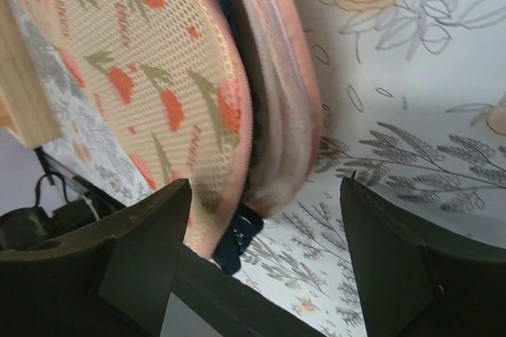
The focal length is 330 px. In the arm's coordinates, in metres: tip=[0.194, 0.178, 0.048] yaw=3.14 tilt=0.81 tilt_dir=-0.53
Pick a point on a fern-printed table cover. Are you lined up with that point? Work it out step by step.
Fern-printed table cover: at (419, 24)
Going straight down, the gripper lands at: (264, 185)
Gap right in the picture ≈ 0.041 m
Gap up in the picture ≈ 0.070 m
Picture right, in the arm's axes = (cos(yaw), sin(yaw)) = (cos(3.14), sin(3.14)) = (-1.000, 0.002)
Picture up, in the arm's axes = (-sin(yaw), cos(yaw)) = (-0.002, -1.000)
Move = gap right · picture right + gap up · picture up = 0.041 · (-1.000, 0.002) + 0.070 · (-0.002, -1.000) = (-0.041, -0.070) m
New position = tip + move = (0.194, 0.178) + (-0.041, -0.070) = (0.153, 0.108) m
Distance to move = √((-0.041)² + (-0.070)²) = 0.081 m
Lined up (within 0.02 m)? 0.081 ≥ 0.02, so no
